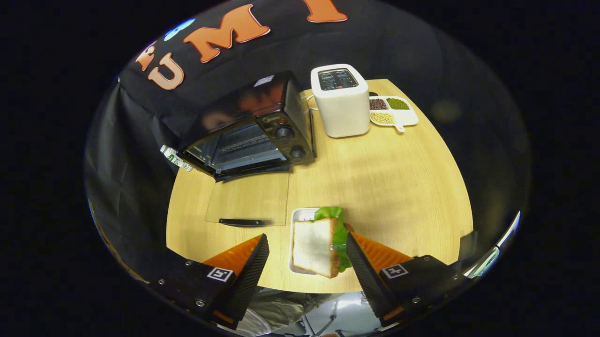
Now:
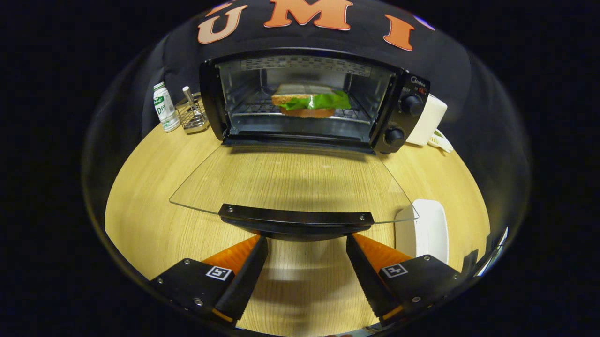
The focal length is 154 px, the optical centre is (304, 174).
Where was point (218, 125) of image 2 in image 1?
[207, 172]
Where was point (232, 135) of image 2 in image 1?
[218, 174]
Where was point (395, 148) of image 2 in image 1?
[308, 159]
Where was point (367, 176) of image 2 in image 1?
[294, 183]
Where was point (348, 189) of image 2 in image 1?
[279, 195]
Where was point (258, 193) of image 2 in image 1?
[240, 203]
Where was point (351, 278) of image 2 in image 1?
[278, 246]
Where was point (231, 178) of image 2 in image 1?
[228, 197]
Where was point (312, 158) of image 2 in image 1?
[262, 177]
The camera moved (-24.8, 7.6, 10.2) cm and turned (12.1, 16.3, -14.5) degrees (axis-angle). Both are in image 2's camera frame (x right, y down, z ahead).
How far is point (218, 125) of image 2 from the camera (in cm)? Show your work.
In image 1: (207, 172)
Lens distortion: too large to triangulate
Estimated depth ≈ 21.4 cm
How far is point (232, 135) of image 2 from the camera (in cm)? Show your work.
In image 1: (218, 174)
Lens distortion: too large to triangulate
Estimated depth ≈ 23.2 cm
